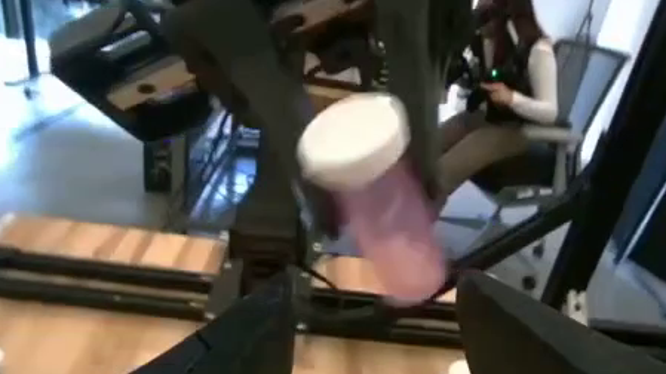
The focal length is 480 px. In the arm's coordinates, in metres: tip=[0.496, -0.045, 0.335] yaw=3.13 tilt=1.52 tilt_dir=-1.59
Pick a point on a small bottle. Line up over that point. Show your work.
Small bottle: pixel (353, 140)
Spot straight below the gripper: below the picture
Gap right in the picture: about -0.009 m
Gap up in the picture: about 0.018 m
Picture right, in the arm's axes = (cos(yaw), sin(yaw)) = (cos(3.13), sin(3.13)) = (-1.000, 0.012)
Picture up, in the arm's axes = (-sin(yaw), cos(yaw)) = (-0.012, -1.000)
Move = gap right * picture right + gap up * picture up = -0.009 * (-1.000, 0.012) + 0.018 * (-0.012, -1.000) = (0.009, -0.018) m
Target = tip + move = (0.496, -0.045) + (0.009, -0.018) = (0.505, -0.063) m
Distance to move = sqrt(0.009^2 + (-0.018)^2) = 0.02012 m
Already lined up (within 0.02 m)? 0.02012 >= 0.02, so no
